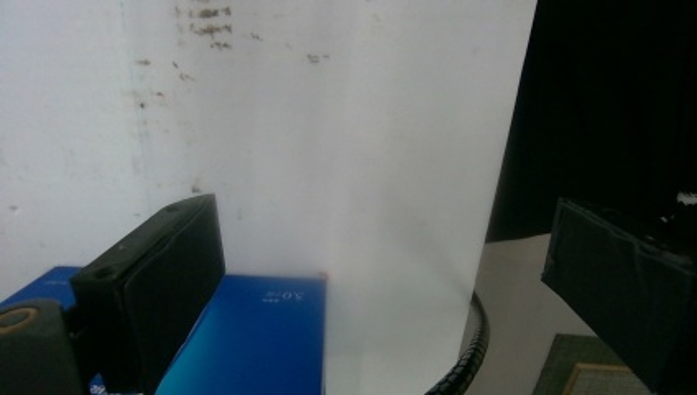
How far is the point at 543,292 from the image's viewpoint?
1.173 meters

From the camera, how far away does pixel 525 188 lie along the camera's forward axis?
0.423 m

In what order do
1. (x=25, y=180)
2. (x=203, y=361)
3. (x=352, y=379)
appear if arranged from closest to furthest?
(x=203, y=361) → (x=25, y=180) → (x=352, y=379)

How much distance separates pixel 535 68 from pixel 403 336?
1.101 feet

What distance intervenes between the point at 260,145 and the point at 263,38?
80 mm

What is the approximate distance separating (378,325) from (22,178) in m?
0.334

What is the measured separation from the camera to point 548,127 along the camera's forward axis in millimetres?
409

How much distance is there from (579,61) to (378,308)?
35.0 cm

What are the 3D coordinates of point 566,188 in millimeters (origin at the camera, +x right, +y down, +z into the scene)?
(259, -11, 424)

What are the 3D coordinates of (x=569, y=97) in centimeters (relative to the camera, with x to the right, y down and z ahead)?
(25.2, -11.4, 40.4)

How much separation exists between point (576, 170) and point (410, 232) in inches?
9.55

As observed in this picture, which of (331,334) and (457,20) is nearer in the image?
(457,20)

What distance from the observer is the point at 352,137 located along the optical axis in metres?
0.288

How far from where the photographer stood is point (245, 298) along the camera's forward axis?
0.961 feet

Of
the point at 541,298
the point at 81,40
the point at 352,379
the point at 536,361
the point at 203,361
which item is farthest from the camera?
the point at 536,361

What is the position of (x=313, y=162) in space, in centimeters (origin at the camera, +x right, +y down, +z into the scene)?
(-2.9, -2.9, 29.3)

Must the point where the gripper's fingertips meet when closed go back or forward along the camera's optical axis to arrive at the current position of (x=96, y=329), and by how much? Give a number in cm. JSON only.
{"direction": "back", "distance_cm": 5.4}

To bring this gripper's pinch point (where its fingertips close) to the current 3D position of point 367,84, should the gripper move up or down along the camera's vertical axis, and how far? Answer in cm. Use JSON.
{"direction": "up", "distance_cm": 9.4}

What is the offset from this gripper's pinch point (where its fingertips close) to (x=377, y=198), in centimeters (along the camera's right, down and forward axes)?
(1.5, -0.7, 19.3)

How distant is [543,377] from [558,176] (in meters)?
1.208

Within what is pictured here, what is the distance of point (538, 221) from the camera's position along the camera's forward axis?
437mm

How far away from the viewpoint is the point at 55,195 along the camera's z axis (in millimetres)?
295

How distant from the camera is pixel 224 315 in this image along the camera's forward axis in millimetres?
272

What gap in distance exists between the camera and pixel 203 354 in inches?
9.22

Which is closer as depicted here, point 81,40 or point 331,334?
point 81,40

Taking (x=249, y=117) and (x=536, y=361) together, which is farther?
(x=536, y=361)

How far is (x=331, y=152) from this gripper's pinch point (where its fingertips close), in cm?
18.5
